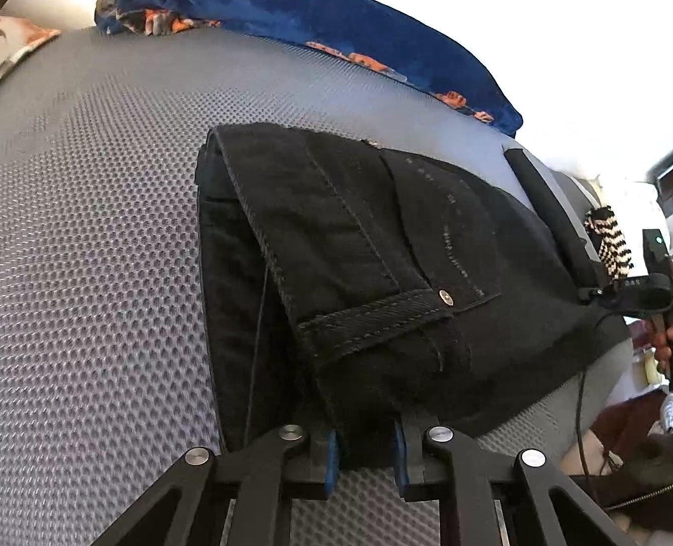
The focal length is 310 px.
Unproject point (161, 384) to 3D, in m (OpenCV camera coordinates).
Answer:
(-0.081, 0.048, 0.118)

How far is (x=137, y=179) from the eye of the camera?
6.29 inches

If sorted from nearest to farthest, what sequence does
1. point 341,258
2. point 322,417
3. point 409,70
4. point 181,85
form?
point 322,417
point 341,258
point 181,85
point 409,70

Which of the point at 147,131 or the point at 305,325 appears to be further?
the point at 147,131

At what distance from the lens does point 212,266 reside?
13.8 cm

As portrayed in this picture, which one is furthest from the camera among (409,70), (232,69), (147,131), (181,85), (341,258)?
(409,70)

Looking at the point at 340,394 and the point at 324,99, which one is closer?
the point at 340,394

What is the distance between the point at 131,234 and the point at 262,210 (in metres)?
0.100

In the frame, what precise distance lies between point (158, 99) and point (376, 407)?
27.5 centimetres

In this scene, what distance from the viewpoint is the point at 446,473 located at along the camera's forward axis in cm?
5.9

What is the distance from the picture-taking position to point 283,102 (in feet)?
0.863

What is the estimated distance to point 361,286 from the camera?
0.340 ft

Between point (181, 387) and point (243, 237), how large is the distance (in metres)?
0.076

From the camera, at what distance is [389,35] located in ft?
1.144

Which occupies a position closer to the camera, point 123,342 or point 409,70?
point 123,342

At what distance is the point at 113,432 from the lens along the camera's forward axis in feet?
0.314

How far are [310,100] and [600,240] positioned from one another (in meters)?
0.981

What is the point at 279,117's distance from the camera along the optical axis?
24.8 centimetres

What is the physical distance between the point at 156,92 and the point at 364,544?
0.354 meters

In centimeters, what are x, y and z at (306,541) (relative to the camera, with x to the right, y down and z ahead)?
(-1.7, 12.4, 10.3)

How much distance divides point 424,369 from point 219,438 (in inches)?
3.75

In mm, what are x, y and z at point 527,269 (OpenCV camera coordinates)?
(198, -6, 278)

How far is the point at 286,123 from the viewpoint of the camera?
0.247m
